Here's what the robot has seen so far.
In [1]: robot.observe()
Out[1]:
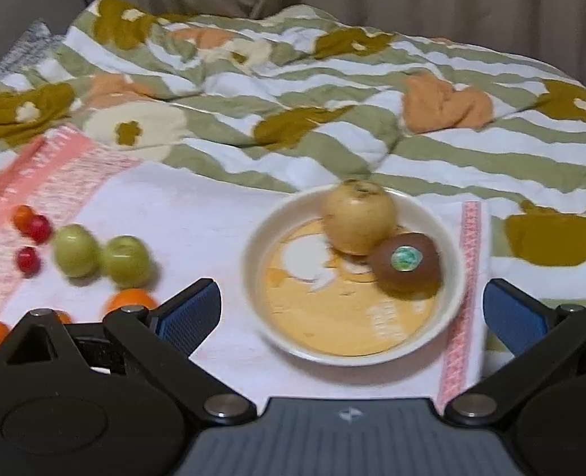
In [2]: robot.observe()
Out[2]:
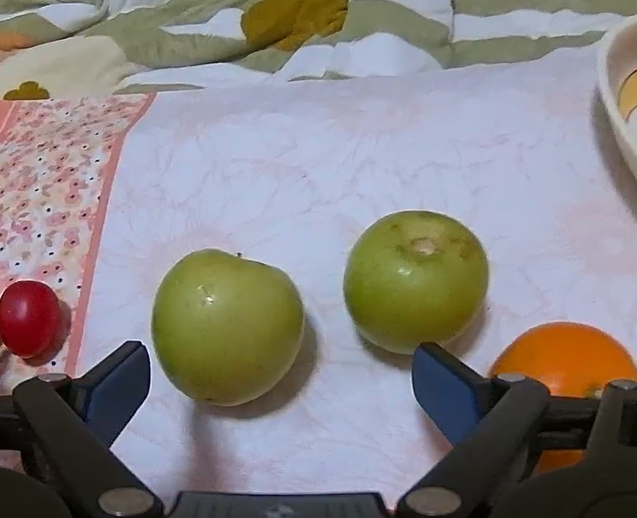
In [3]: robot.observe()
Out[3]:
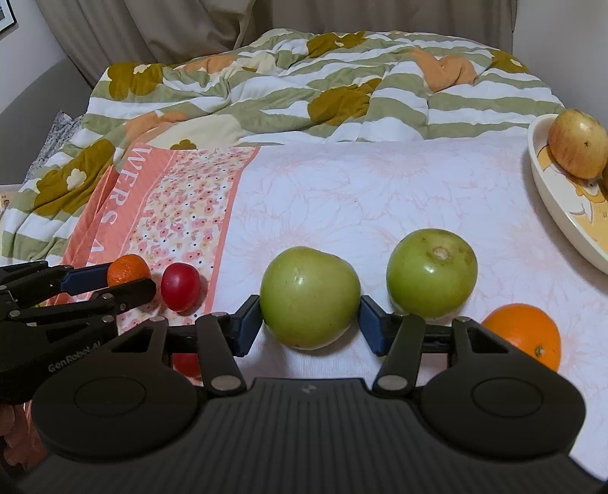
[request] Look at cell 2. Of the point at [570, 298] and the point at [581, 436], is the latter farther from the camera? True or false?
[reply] false
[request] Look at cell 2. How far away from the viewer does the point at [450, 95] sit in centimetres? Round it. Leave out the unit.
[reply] 27
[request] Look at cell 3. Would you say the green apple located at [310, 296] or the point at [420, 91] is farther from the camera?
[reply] point at [420, 91]
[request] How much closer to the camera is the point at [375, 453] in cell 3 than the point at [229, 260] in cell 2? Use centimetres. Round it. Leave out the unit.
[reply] 14
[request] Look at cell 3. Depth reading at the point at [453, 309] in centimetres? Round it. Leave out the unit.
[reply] 13
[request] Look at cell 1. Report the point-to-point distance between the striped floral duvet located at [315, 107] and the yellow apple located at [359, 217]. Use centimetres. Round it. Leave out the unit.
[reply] 62
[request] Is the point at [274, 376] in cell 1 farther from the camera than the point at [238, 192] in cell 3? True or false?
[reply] true
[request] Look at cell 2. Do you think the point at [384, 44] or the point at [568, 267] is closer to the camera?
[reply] point at [568, 267]
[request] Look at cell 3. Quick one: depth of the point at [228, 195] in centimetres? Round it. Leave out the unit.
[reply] 24
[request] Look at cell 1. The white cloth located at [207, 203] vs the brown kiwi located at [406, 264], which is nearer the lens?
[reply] brown kiwi
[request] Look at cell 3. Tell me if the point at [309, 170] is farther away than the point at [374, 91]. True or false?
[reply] false
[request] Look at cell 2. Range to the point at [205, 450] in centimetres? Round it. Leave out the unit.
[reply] 18
